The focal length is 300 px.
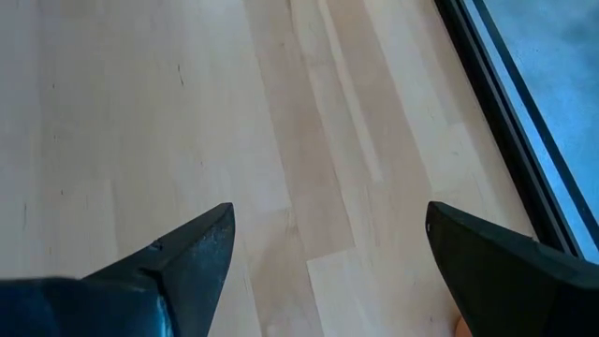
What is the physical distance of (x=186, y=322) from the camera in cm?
7.2

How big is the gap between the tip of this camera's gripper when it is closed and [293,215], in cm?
15.4

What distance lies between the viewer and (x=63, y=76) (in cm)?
25.8

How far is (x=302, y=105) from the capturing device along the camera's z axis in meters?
0.296

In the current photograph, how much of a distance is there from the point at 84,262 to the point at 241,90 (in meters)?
0.188

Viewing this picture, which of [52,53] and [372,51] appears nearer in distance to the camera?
[52,53]

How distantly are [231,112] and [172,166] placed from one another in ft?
0.232

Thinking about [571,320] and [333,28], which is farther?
[333,28]

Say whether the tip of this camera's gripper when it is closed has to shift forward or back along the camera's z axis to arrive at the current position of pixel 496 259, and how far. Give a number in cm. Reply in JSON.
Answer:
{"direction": "back", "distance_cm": 3.7}

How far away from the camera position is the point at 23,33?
263 mm

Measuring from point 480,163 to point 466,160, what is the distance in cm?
1.7

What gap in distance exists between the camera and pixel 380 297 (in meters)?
0.254

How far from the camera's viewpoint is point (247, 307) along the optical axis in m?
0.231

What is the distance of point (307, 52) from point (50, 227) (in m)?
0.271

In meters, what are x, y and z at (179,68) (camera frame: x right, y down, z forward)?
(-0.112, -0.093, 0.282)

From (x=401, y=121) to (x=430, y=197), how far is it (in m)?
0.083

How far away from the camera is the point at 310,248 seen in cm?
25.5

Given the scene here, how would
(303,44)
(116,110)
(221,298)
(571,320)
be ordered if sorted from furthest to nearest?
(303,44)
(116,110)
(221,298)
(571,320)

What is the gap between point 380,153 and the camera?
0.972ft

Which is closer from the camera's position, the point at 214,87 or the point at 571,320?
the point at 571,320

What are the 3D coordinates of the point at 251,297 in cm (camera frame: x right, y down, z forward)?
(-3.7, 10.0, 23.4)

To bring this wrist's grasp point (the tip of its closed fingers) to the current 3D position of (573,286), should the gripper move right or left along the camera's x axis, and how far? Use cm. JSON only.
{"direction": "right", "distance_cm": 4.0}

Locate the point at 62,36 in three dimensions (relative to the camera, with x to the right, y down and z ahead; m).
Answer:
(-0.212, -0.118, 0.269)

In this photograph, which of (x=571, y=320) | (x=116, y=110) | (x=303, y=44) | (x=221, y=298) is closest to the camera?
(x=571, y=320)

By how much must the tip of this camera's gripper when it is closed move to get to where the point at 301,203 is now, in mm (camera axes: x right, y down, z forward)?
(-8, 12, 156)

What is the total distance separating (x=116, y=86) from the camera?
26.5cm

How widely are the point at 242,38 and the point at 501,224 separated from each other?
1.047ft
